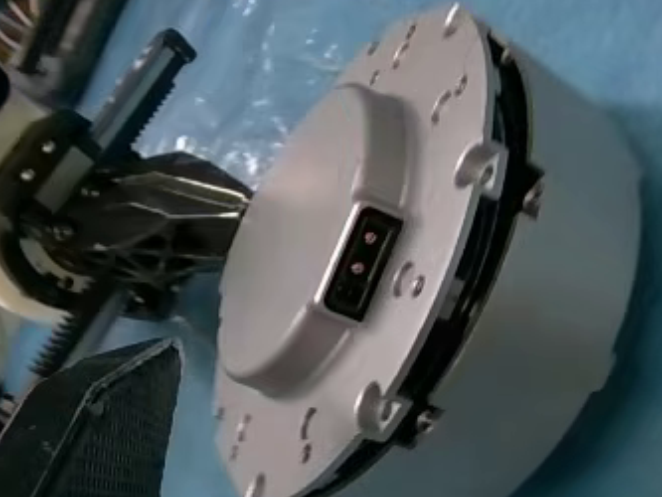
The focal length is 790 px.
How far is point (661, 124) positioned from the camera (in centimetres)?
14.5

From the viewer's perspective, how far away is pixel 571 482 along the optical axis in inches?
5.07

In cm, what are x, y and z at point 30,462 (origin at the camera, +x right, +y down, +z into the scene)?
(-2.6, 1.9, 6.8)

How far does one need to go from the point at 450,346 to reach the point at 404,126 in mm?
36

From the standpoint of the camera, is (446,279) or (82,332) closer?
(446,279)

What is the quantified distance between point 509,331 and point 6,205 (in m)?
0.165

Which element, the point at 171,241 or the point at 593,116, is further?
the point at 171,241

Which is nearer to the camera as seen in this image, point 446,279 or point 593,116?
point 446,279

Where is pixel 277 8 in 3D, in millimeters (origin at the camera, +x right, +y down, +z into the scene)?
(-24, -107, 360)

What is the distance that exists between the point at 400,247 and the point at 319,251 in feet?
0.049

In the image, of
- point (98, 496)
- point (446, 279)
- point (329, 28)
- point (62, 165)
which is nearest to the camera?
point (98, 496)

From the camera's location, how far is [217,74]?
391 mm

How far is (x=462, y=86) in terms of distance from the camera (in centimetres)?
11.3

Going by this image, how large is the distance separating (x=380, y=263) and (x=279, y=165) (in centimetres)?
4.7

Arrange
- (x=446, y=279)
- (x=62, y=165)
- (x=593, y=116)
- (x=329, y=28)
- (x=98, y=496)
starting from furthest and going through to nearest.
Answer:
(x=329, y=28) → (x=62, y=165) → (x=593, y=116) → (x=446, y=279) → (x=98, y=496)

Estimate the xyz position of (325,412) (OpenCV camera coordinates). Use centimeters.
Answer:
(-0.1, 2.4, 11.6)

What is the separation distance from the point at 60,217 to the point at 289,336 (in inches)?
5.05

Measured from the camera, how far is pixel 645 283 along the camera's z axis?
0.132 metres

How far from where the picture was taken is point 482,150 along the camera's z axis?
0.336 ft

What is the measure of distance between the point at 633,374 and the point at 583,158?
4.0 cm

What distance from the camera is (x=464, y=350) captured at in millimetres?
101

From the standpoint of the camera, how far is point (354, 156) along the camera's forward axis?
116mm

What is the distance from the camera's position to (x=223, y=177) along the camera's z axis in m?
0.181
